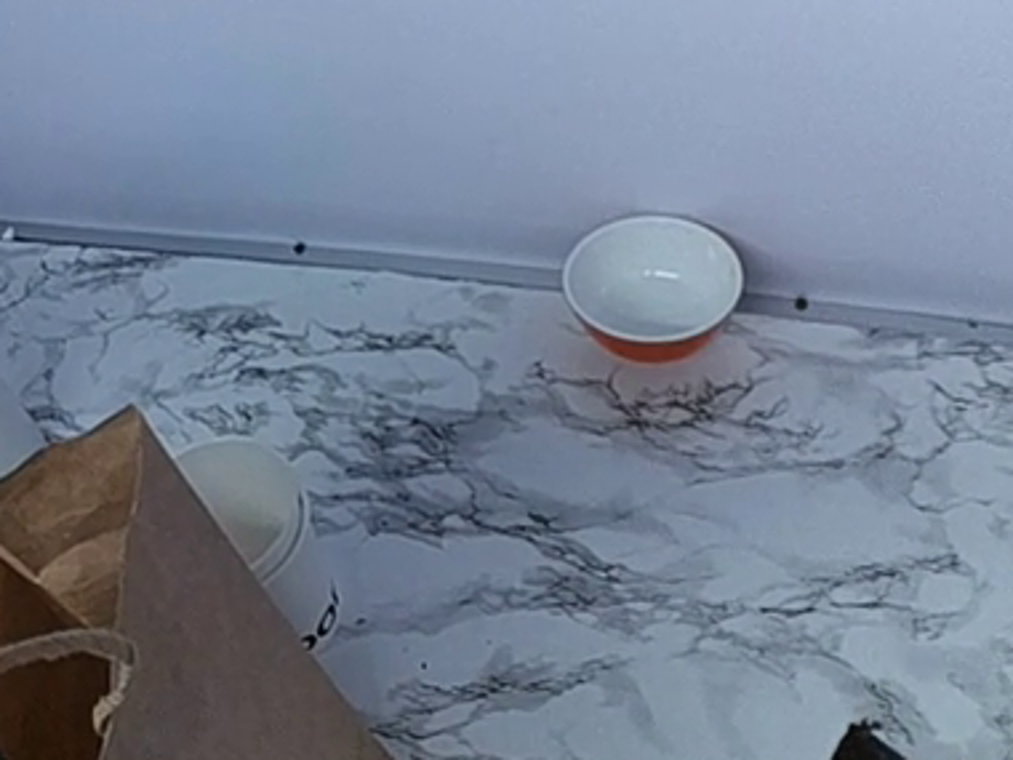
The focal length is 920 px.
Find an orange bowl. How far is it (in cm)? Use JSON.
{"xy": [651, 286], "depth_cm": 61.8}
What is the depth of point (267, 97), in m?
0.676
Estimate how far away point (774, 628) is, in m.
0.462
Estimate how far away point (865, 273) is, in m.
0.594
